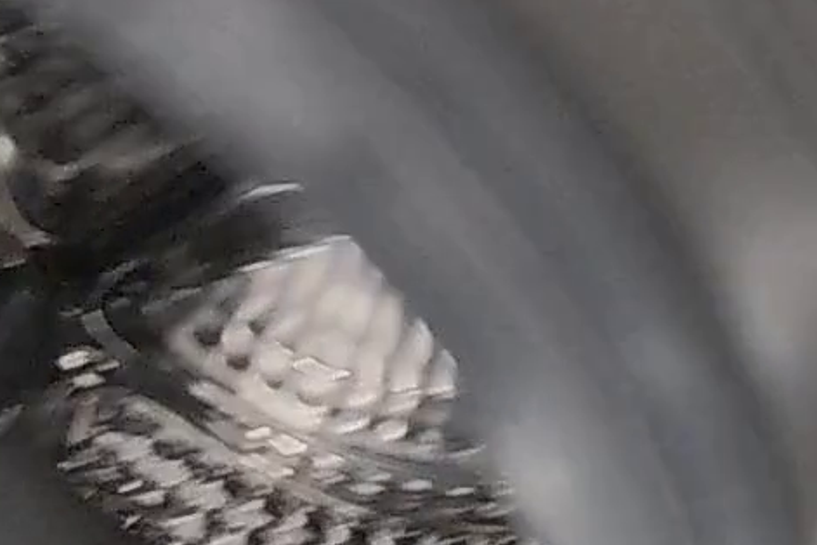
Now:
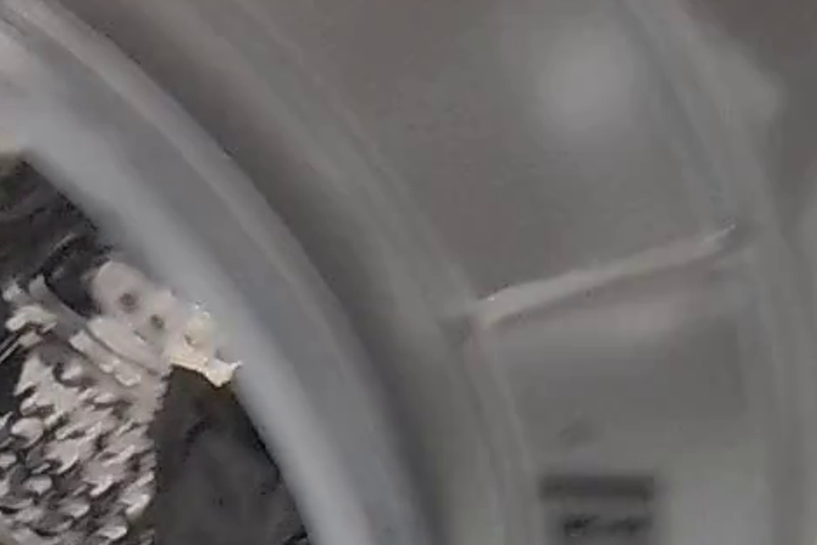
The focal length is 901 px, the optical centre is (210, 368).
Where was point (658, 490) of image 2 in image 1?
out of view
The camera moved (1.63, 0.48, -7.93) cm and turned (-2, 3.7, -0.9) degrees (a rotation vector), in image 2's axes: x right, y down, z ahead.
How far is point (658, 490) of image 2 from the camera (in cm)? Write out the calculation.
Match in image 1: out of view, so can't triangulate
Depth by eye ≈ 14.0 cm
